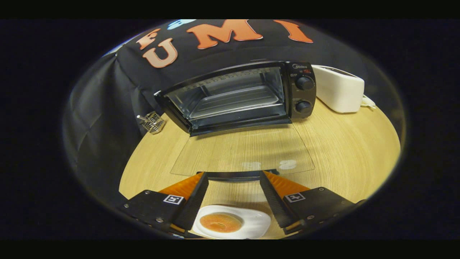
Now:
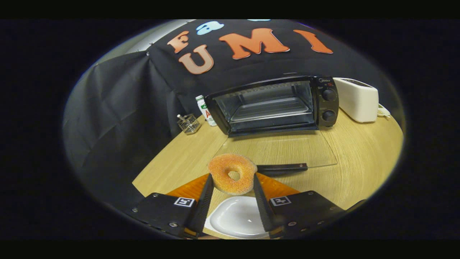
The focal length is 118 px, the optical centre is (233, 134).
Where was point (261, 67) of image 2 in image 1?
[227, 55]
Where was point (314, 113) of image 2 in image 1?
[286, 103]
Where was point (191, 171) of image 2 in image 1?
[160, 176]
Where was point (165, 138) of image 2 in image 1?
[135, 139]
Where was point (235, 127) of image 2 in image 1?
[197, 124]
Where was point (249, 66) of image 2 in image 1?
[215, 56]
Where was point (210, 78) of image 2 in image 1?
[173, 71]
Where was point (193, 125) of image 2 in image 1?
[157, 124]
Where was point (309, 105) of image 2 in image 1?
[280, 95]
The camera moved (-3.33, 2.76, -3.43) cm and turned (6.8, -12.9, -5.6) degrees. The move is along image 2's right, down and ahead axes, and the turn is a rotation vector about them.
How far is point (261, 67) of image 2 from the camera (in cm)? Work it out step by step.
Same point in image 1: (227, 55)
Lens distortion: too large to triangulate
Depth by eye ≈ 55.3 cm
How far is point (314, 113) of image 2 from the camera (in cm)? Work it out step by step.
Same point in image 1: (286, 103)
Lens distortion: too large to triangulate
Depth by eye ≈ 24.7 cm
